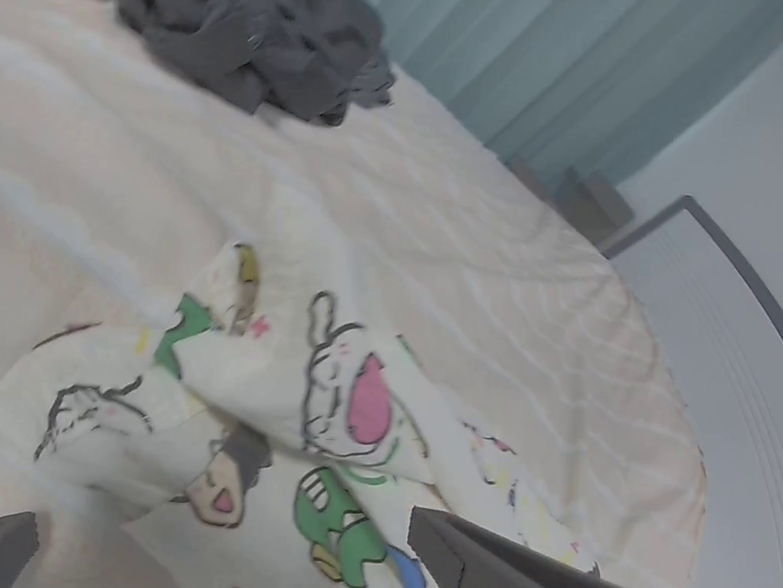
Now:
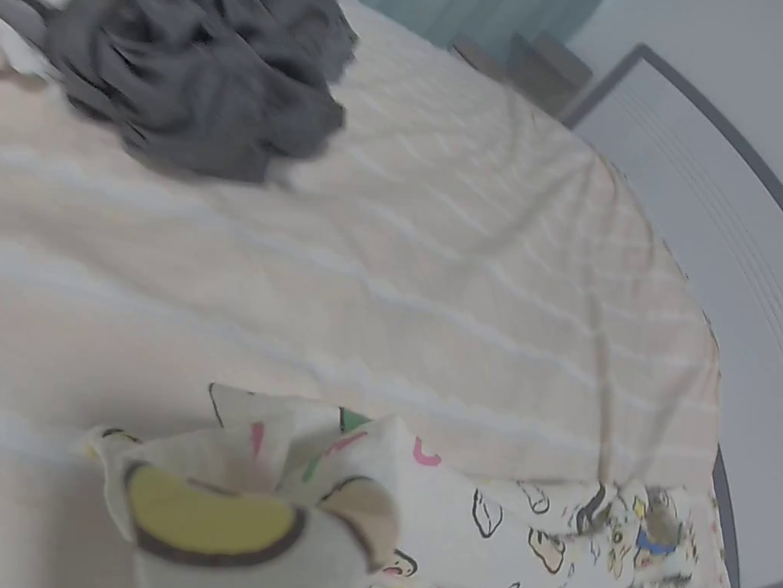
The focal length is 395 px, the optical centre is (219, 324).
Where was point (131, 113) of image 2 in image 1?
[155, 16]
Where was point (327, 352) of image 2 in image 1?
[247, 218]
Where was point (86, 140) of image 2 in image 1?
[116, 33]
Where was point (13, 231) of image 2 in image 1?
[26, 45]
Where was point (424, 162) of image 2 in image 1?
[426, 186]
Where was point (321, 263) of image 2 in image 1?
[277, 173]
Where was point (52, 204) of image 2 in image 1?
[65, 46]
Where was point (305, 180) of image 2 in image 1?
[293, 130]
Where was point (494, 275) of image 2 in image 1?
[468, 286]
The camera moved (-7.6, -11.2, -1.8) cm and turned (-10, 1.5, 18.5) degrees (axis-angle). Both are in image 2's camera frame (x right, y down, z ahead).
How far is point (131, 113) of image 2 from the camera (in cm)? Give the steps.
Match in image 1: (155, 16)
Lens distortion: too large to triangulate
Depth ≈ 22.1 cm
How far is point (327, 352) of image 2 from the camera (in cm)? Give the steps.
Match in image 1: (247, 218)
Lens distortion: small
Without the rotation = (247, 218) rotated by (10, -1.5, -18.5) degrees = (189, 139)
Parallax in y = 139 - 352 = -213 px
Pixels from centre = 139 - 324 = -185 px
Depth = (focal length · move down - pixels from centre · move ahead) / parallax = (395 · (-11.2) - (-185) · (-1.8)) / (-213) = (-4424 - 333) / (-213) = -4757 / (-213) = 22.3 cm
